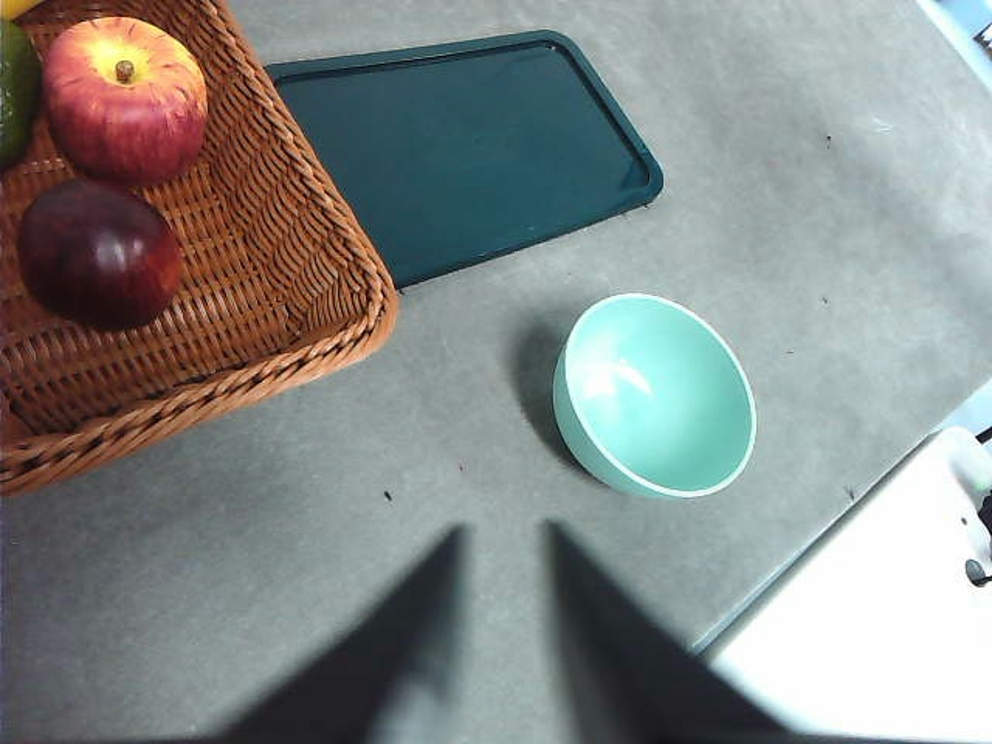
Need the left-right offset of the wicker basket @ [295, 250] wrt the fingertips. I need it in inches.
Approximately 4.3 in left.
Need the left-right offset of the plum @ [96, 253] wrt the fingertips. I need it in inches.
Approximately 6.4 in left.
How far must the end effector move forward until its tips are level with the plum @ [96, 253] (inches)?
Approximately 6.9 in.
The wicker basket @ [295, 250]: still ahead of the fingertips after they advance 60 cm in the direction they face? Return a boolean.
false
